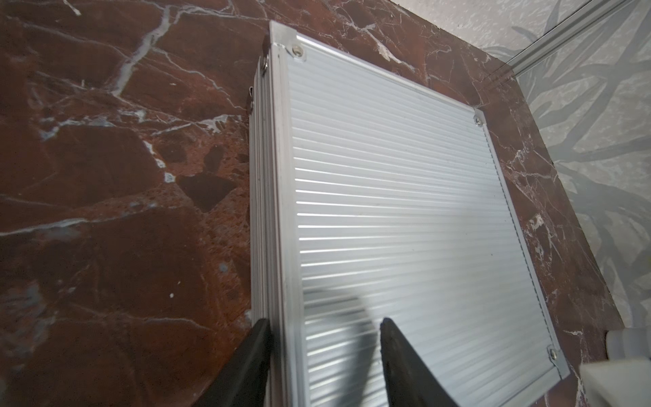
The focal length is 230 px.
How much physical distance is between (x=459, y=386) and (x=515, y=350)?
0.06m

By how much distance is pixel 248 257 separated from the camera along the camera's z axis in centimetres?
14.3

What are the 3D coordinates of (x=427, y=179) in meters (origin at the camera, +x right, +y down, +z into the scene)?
(0.065, -0.013, 0.144)

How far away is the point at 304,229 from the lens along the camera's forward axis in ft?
0.32

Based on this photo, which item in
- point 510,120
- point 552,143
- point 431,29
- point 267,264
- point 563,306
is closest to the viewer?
point 267,264

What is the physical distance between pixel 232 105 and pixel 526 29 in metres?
0.65

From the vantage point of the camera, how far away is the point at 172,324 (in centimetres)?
11.6

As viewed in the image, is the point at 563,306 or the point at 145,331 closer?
the point at 145,331

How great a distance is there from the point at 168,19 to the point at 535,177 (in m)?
0.55

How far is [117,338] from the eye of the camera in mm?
106

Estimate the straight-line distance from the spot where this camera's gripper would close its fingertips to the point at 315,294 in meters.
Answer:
0.02

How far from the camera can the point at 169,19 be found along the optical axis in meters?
0.16

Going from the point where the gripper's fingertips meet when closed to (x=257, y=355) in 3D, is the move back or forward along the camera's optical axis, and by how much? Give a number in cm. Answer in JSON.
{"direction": "back", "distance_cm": 1.8}

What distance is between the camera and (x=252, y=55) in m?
0.19

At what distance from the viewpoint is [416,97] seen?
0.16 metres

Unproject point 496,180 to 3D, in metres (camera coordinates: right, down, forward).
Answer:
(0.141, -0.017, 0.186)

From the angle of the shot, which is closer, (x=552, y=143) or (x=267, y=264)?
(x=267, y=264)

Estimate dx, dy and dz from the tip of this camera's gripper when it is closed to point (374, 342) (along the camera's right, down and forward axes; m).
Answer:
(0.021, 0.006, 0.002)

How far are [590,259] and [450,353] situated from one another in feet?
1.74

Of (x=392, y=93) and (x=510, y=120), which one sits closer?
(x=392, y=93)

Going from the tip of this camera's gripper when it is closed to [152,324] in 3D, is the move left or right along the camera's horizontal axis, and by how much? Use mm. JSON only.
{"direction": "left", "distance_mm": 85}

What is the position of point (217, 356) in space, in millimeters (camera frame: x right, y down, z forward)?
(-57, 77, 121)

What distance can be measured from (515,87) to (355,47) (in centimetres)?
46.6

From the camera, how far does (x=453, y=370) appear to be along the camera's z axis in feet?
0.37

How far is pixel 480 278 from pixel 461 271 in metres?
0.02

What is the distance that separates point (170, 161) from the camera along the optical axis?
0.14m

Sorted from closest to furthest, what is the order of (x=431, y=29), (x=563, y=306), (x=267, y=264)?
(x=267, y=264) < (x=563, y=306) < (x=431, y=29)
